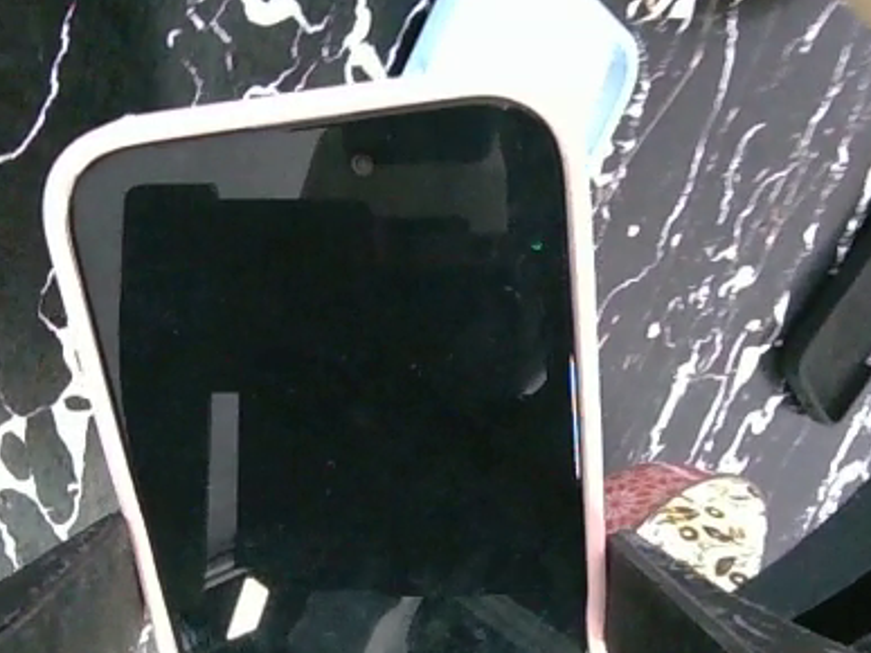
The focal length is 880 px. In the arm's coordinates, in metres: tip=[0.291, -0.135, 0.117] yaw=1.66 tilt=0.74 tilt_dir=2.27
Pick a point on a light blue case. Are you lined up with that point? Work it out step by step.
Light blue case: pixel (509, 10)
Where the gripper would land if it went straight down: (379, 538)
Offset right in the image ≈ 0.112 m
Offset up in the image ≈ 0.078 m
Image right, in the arm's axes = (cos(yaw), sin(yaw)) = (cos(1.66), sin(1.66)) = (-0.089, 0.996)
Image up, in the arm's axes = (-sin(yaw), cos(yaw)) = (-0.996, -0.089)
Move = offset right × image right + offset up × image up = 0.112 × (-0.089, 0.996) + 0.078 × (-0.996, -0.089) = (-0.088, 0.105) m
Goal = tip + move = (0.291, -0.135) + (-0.088, 0.105) = (0.203, -0.030) m
Length of the move = √((-0.088)² + 0.105²) = 0.137 m
Lined up (within 0.02 m)? 0.137 ≥ 0.02, so no
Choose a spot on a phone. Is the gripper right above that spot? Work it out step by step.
Phone: pixel (329, 298)
Where the gripper would land if it went straight down: (379, 538)
Offset right in the image ≈ -0.009 m
Offset up in the image ≈ 0.044 m
Image right, in the arm's axes = (cos(yaw), sin(yaw)) = (cos(1.66), sin(1.66)) = (-0.089, 0.996)
Image up, in the arm's axes = (-sin(yaw), cos(yaw)) = (-0.996, -0.089)
Move = offset right × image right + offset up × image up = -0.009 × (-0.089, 0.996) + 0.044 × (-0.996, -0.089) = (-0.043, -0.013) m
Goal = tip + move = (0.291, -0.135) + (-0.043, -0.013) = (0.248, -0.148) m
Length of the move = √((-0.043)² + (-0.013)²) = 0.045 m
Lined up (within 0.02 m)? 0.045 ≥ 0.02, so no
